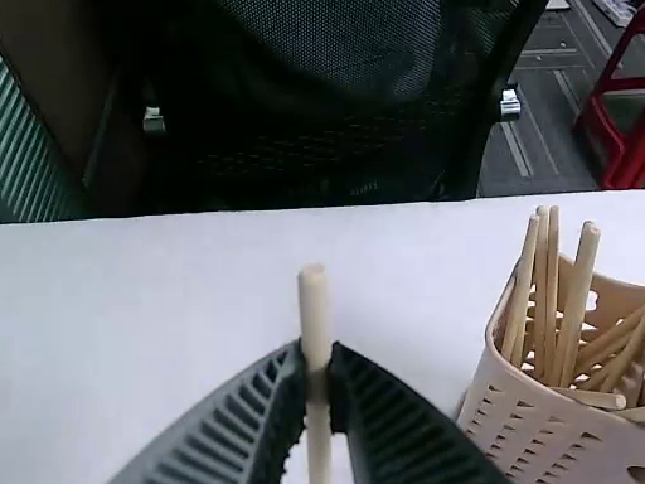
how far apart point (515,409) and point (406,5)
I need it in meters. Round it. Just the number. 0.49
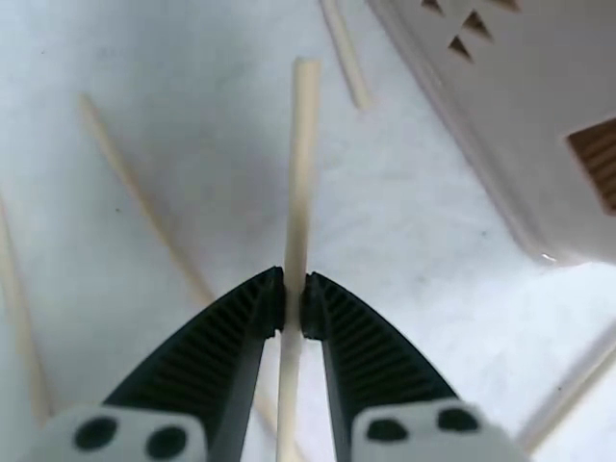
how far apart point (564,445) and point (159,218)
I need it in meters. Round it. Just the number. 0.18
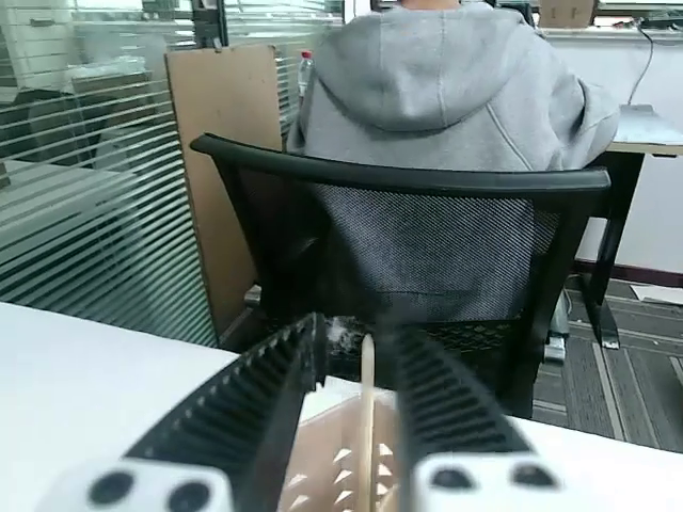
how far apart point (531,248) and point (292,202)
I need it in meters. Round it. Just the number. 0.32
